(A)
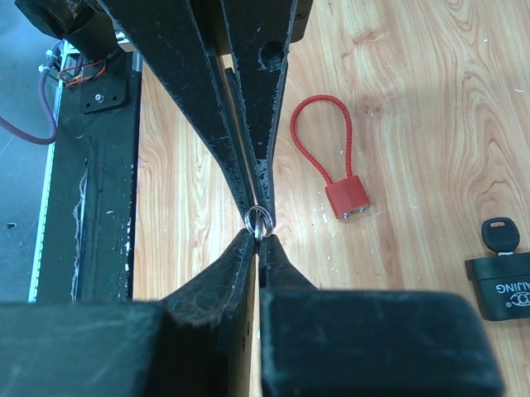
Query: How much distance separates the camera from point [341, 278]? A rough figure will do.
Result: about 326 millimeters
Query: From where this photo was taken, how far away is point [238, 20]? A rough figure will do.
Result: about 91 millimeters
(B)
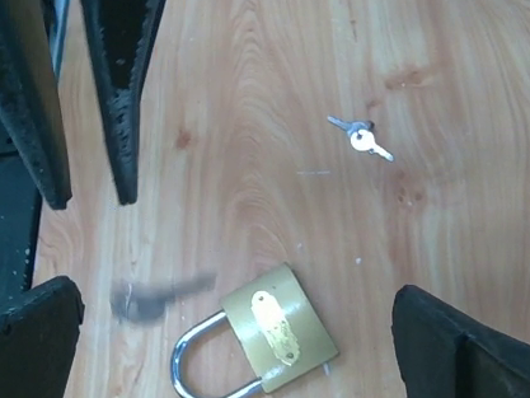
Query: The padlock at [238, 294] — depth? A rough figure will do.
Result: about 343 millimeters
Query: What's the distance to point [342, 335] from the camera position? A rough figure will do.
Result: about 336 millimeters
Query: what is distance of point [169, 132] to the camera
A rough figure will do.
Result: about 424 millimeters
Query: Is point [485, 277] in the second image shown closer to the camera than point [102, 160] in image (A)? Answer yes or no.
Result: yes
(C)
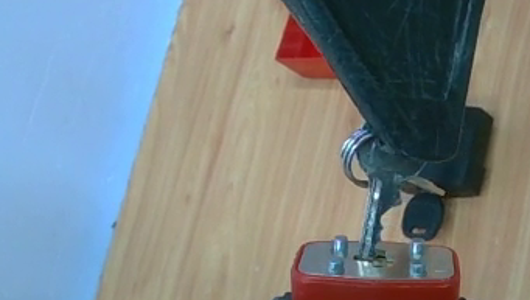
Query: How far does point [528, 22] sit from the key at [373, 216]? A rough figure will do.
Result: about 303 millimeters
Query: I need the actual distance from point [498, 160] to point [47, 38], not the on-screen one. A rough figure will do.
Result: about 418 millimeters
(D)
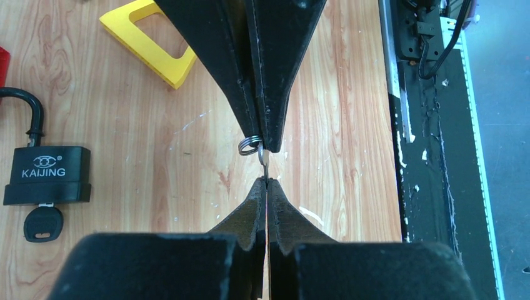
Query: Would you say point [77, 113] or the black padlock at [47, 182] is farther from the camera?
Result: point [77, 113]
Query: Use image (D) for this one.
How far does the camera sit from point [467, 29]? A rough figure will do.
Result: about 388 millimeters
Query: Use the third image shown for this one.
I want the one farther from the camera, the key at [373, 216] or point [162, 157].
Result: point [162, 157]
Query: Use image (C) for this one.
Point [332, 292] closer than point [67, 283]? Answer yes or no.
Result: yes
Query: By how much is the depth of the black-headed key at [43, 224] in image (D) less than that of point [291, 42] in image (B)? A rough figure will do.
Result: 215 millimeters
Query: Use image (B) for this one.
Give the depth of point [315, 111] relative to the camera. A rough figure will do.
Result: about 404 millimeters
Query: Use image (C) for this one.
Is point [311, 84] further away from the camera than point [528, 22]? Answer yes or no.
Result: yes
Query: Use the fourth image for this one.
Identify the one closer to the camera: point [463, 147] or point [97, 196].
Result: point [97, 196]
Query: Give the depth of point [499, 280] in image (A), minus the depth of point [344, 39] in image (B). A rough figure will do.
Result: -157 millimeters
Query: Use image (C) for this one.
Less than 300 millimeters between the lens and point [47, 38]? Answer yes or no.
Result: no
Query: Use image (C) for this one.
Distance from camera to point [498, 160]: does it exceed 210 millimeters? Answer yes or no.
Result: yes
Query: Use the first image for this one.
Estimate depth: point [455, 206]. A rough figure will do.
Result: about 315 millimeters
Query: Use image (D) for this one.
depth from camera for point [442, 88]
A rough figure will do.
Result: about 360 millimeters
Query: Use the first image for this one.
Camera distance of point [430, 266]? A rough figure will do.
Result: about 307 millimeters
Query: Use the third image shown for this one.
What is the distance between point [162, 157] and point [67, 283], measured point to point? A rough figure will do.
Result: about 146 millimeters
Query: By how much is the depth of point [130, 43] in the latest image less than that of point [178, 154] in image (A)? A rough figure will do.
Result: 154 millimeters
